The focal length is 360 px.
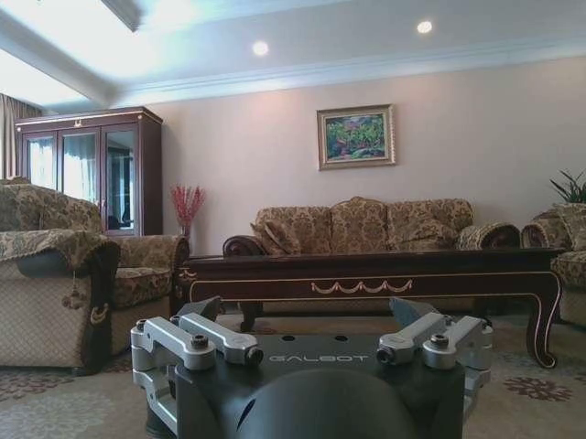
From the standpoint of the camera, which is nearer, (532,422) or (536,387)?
(532,422)

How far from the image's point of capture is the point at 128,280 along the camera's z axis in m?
1.79

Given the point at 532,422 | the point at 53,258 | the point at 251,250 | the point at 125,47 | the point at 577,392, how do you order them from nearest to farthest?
the point at 532,422 → the point at 577,392 → the point at 53,258 → the point at 251,250 → the point at 125,47

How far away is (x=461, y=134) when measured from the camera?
3402mm

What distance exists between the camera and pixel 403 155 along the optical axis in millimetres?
3476

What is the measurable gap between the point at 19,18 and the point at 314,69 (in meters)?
2.52

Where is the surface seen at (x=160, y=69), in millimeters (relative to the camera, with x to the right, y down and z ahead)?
(-1289, -1555, 3611)

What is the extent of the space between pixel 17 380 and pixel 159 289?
0.74 m

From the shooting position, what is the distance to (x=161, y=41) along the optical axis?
313.8 cm

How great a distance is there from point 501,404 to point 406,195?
2.51 metres

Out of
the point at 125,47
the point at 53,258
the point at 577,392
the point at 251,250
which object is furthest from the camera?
the point at 125,47

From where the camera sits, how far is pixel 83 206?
2.33 metres

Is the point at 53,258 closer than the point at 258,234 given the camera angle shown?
Yes

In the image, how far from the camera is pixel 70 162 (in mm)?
3634

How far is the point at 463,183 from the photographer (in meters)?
3.37

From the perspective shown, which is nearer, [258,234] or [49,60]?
[258,234]

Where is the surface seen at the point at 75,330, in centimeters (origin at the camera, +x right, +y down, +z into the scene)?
(-91.4, 47.0, 152.9)

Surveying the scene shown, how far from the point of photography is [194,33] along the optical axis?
305.2 centimetres

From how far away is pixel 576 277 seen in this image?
1.84 meters

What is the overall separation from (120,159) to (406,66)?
2991 mm

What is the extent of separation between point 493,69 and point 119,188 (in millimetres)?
3831

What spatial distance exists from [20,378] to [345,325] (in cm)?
176.8

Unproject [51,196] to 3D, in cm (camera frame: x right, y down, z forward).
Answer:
(-138.3, -15.1, 208.1)
